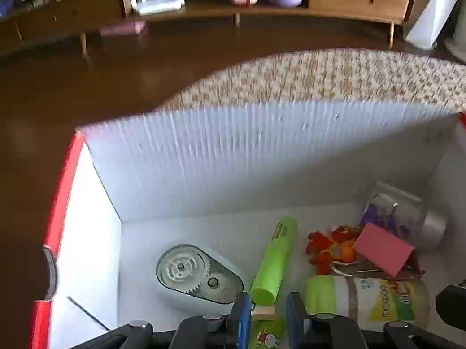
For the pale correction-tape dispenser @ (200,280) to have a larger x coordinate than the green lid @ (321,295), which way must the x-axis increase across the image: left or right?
left
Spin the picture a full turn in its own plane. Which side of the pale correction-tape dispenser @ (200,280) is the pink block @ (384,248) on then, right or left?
right
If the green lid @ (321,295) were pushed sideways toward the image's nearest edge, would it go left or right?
right
